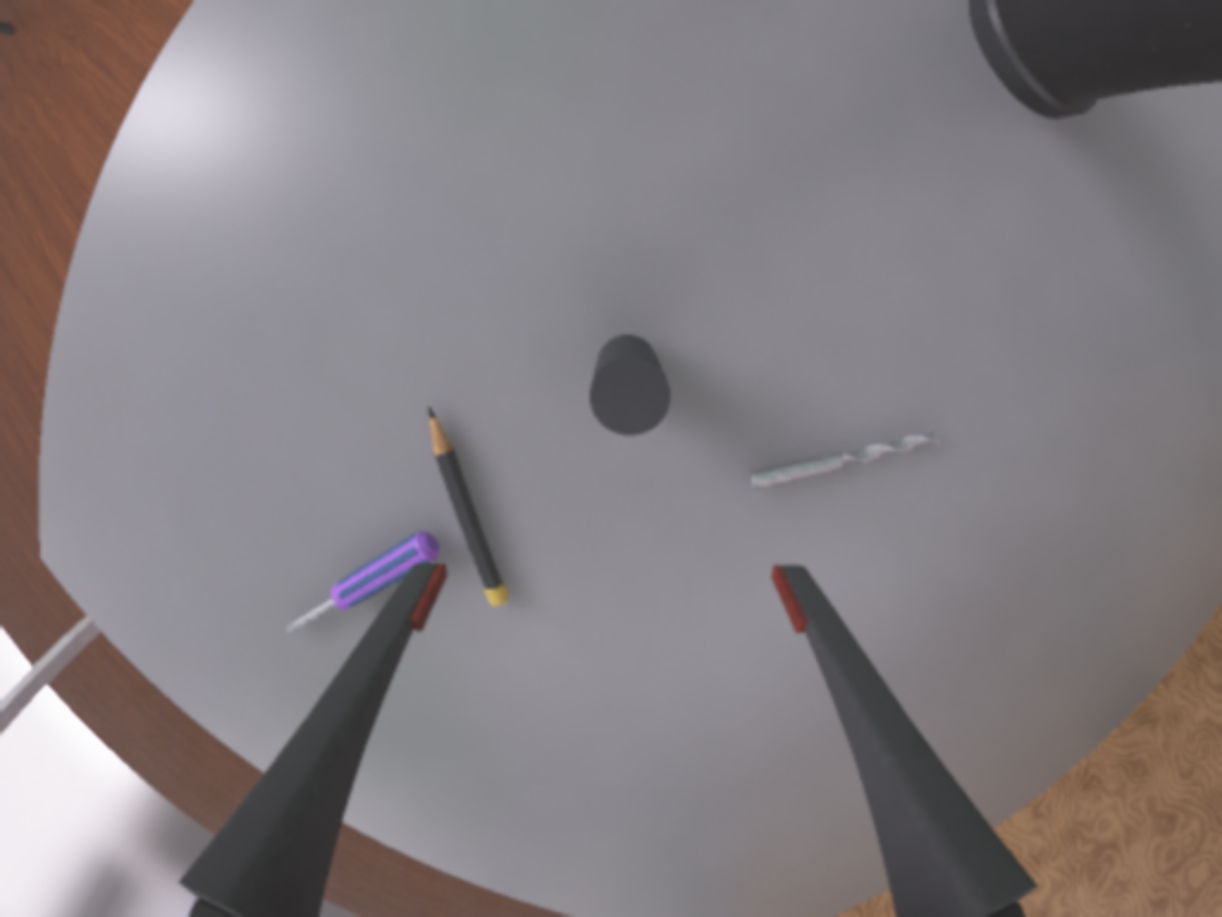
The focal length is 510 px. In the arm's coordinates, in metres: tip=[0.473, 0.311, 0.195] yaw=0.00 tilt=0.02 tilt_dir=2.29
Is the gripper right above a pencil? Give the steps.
Pencil: pixel (466, 514)
Where the gripper would land: (613, 434)
Error right in the image ≈ -0.068 m
Error up in the image ≈ -0.037 m
Image right, in the arm's axes = (cos(yaw), sin(yaw)) = (cos(0.00), sin(0.00)) = (1.000, 0.000)
Image up, in the arm's axes = (-sin(yaw), cos(yaw)) = (0.000, 1.000)
Move = error right · image right + error up · image up = -0.068 · (1.000, 0.000) + (-0.037) · (0.000, 1.000) = (-0.068, -0.037) m
Goal = tip + move = (0.473, 0.311) + (-0.068, -0.037) = (0.405, 0.274) m
Length of the move = √((-0.068)² + (-0.037)²) = 0.077 m
Lined up (within 0.02 m)? 0.077 ≥ 0.02, so no
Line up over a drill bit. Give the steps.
Drill bit: pixel (836, 462)
Where the gripper would land: (613, 434)
Error right in the image ≈ 0.104 m
Error up in the image ≈ -0.009 m
Image right, in the arm's axes = (cos(yaw), sin(yaw)) = (cos(0.00), sin(0.00)) = (1.000, 0.000)
Image up, in the arm's axes = (-sin(yaw), cos(yaw)) = (0.000, 1.000)
Move = error right · image right + error up · image up = 0.104 · (1.000, 0.000) + (-0.009) · (0.000, 1.000) = (0.104, -0.009) m
Goal = tip + move = (0.473, 0.311) + (0.104, -0.009) = (0.577, 0.302) m
Length of the move = √(0.104² + (-0.009)²) = 0.104 m
Lined up before the move (within 0.02 m)? 0.104 ≥ 0.02, so no
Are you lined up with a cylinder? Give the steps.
Cylinder: pixel (628, 388)
Where the gripper would land: (613, 434)
Error right in the image ≈ 0.005 m
Error up in the image ≈ 0.034 m
Image right, in the arm's axes = (cos(yaw), sin(yaw)) = (cos(0.00), sin(0.00)) = (1.000, 0.000)
Image up, in the arm's axes = (-sin(yaw), cos(yaw)) = (0.000, 1.000)
Move = error right · image right + error up · image up = 0.005 · (1.000, 0.000) + 0.034 · (0.000, 1.000) = (0.005, 0.034) m
Goal = tip + move = (0.473, 0.311) + (0.005, 0.034) = (0.478, 0.345) m
Length of the move = √(0.005² + 0.034²) = 0.034 m
Lined up (within 0.02 m)? 0.034 ≥ 0.02, so no
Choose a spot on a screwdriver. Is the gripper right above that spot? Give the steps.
Screwdriver: pixel (378, 574)
Where the gripper would land: (613, 434)
Error right in the image ≈ -0.119 m
Error up in the image ≈ -0.070 m
Image right, in the arm's axes = (cos(yaw), sin(yaw)) = (cos(0.00), sin(0.00)) = (1.000, 0.000)
Image up, in the arm's axes = (-sin(yaw), cos(yaw)) = (0.000, 1.000)
Move = error right · image right + error up · image up = -0.119 · (1.000, 0.000) + (-0.070) · (0.000, 1.000) = (-0.119, -0.070) m
Goal = tip + move = (0.473, 0.311) + (-0.119, -0.070) = (0.354, 0.241) m
Length of the move = √((-0.119)² + (-0.070)²) = 0.138 m
Lined up (within 0.02 m)? 0.138 ≥ 0.02, so no
